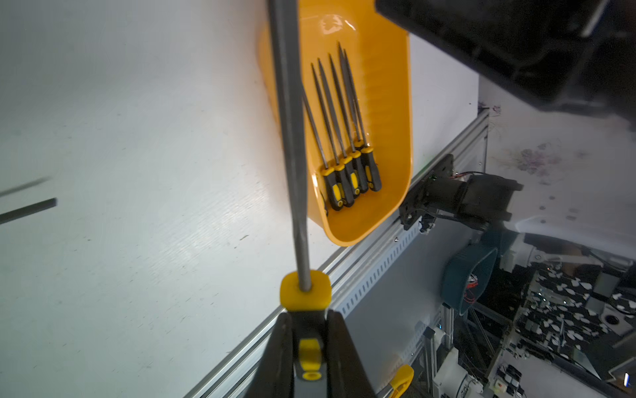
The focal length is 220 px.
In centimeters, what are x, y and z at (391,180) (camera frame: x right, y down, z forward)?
(11.1, -2.2, 32.4)

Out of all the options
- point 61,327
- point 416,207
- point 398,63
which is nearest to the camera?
point 61,327

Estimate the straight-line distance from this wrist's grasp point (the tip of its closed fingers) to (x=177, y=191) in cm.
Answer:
17.2

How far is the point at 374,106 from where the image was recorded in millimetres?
307

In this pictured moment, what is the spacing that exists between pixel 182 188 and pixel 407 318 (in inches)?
24.05

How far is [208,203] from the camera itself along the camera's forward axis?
0.720ft

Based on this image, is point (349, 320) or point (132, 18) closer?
point (132, 18)

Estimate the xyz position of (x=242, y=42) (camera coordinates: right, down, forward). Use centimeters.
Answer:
(-6.7, -13.2, 20.5)

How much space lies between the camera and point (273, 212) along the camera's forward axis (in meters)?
0.267

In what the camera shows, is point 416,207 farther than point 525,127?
No

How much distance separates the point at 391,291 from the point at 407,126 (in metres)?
0.355

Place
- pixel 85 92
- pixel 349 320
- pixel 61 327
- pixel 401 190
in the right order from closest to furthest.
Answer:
pixel 85 92
pixel 61 327
pixel 401 190
pixel 349 320

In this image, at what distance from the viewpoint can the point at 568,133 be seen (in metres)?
0.514

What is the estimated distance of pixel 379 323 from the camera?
0.497 metres

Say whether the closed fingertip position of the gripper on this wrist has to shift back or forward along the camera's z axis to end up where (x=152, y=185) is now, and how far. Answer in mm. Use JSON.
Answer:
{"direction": "forward", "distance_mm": 94}

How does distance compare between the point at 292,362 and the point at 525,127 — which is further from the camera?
the point at 525,127

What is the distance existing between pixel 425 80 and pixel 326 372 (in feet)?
1.469

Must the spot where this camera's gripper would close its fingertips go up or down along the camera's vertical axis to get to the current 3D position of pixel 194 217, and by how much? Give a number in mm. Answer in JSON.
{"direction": "up", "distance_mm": 32}

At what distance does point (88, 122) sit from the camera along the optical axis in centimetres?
15.8

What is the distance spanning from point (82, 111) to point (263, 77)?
0.463 ft

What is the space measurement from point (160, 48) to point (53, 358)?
0.244 metres

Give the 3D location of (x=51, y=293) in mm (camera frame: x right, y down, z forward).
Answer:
(-198, 69, 166)

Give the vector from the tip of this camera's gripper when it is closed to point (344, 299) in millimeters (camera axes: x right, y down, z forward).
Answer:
(52, 120, 297)

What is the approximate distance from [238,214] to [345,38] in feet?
0.761

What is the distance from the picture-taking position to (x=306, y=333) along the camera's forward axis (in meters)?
0.075

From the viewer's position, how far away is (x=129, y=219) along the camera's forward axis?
0.184 m

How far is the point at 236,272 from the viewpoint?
256 millimetres
